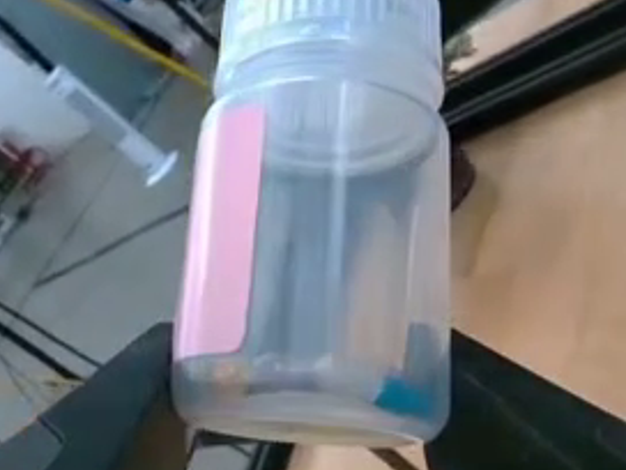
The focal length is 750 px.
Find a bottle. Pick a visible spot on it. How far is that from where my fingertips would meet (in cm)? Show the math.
Where the fingertips would meet: at (314, 351), depth ≈ 11.0 cm
Bottle: at (314, 309), depth ≈ 8.0 cm
Ahead = object depth - fingertip depth = 8.0 - 11.0 = -3.0 cm
Right of the fingertips ≈ -0.3 cm
Down from the fingertips ≈ -1.0 cm
Total distance = sqrt(ahead^2 + right^2 + down^2) = sqrt((-3.0)^2 + (-0.3)^2 + (-1.0)^2) = 3.2 cm
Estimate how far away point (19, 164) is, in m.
4.240
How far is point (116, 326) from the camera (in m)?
3.384
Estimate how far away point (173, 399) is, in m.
0.084
